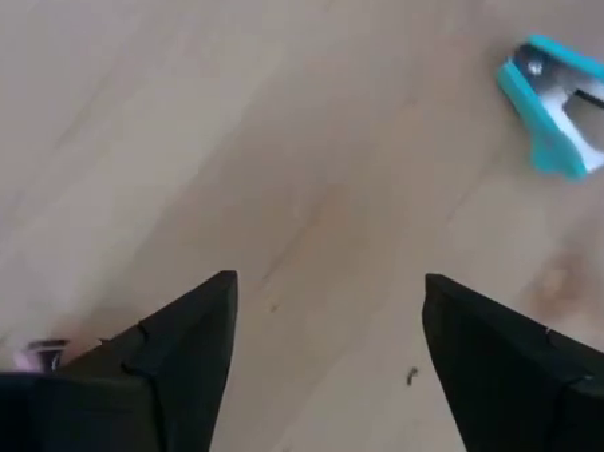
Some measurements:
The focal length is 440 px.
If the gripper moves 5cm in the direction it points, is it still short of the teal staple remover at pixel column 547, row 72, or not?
Yep.

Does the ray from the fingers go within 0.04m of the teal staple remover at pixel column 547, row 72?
Nope.

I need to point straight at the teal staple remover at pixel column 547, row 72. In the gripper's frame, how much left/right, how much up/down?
Right 8.9cm, up 5.1cm.

